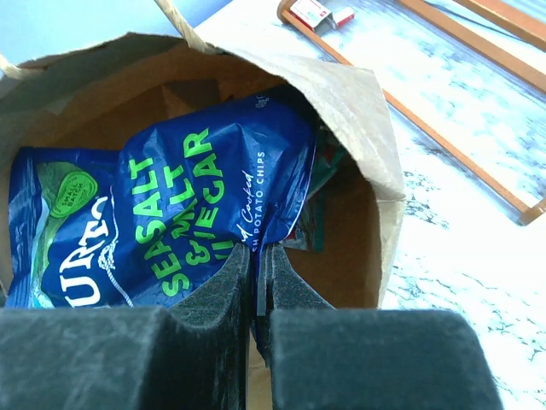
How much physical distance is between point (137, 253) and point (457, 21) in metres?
0.601

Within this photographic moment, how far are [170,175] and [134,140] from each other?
25mm

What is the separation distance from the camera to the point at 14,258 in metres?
0.167

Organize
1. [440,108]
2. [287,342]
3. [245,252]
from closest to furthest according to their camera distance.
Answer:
[287,342] → [245,252] → [440,108]

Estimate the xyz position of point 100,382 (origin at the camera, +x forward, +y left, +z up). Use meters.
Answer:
(0.030, 0.016, -0.016)

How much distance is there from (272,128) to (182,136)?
3.8cm

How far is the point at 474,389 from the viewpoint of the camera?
0.029 meters

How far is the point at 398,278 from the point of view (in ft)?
1.200

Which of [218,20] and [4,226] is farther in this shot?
[218,20]

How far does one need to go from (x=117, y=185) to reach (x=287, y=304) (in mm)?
110

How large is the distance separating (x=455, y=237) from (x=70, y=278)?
374 mm

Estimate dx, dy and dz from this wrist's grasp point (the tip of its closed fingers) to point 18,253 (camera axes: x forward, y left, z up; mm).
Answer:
(18, 122, -5)

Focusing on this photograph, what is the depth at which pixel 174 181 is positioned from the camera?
144mm

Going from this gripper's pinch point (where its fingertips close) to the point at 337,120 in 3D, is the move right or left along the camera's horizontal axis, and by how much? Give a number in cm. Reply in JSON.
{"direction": "right", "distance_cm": 3.1}

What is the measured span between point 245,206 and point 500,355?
32.9 centimetres

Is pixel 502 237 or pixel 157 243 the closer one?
pixel 157 243

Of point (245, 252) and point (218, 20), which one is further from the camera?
point (218, 20)

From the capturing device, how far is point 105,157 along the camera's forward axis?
17.2 centimetres

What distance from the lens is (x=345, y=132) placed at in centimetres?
12.9

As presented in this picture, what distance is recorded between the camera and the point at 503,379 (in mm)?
312

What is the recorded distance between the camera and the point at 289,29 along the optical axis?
578 mm

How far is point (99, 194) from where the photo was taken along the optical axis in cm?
16.7

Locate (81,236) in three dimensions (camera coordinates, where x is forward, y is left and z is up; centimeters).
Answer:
(15.8, 9.2, -1.4)

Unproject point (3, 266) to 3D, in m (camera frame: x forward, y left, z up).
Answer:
(0.167, 0.137, -0.030)

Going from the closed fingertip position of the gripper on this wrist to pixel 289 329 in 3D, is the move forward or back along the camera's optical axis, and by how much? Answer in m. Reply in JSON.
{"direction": "back", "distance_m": 0.117}

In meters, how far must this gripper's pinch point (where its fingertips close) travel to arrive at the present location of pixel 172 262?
0.039

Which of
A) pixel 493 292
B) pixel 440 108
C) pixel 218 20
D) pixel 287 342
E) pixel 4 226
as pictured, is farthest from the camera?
pixel 218 20
